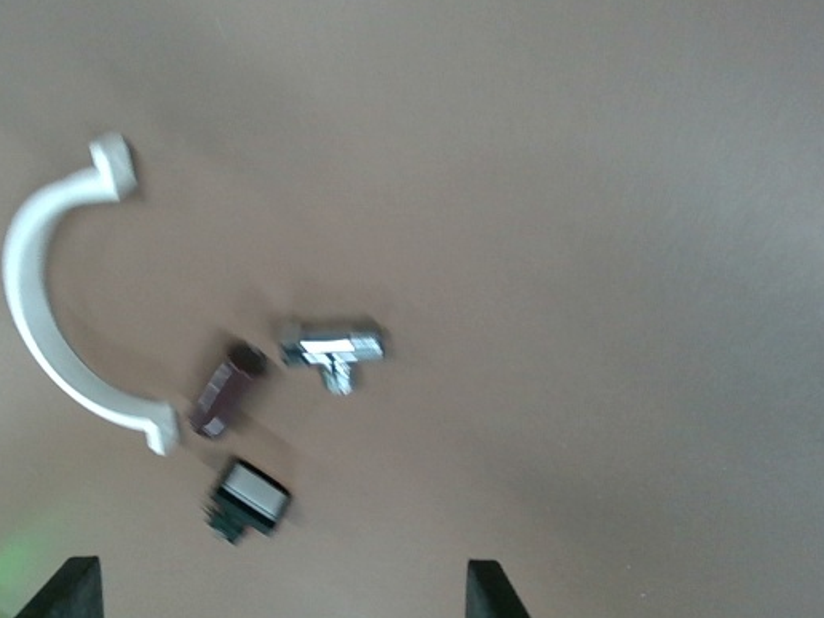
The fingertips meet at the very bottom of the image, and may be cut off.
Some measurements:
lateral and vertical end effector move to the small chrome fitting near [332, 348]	right 0.6 inches, up 2.0 inches
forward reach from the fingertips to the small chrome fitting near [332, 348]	7.8 inches
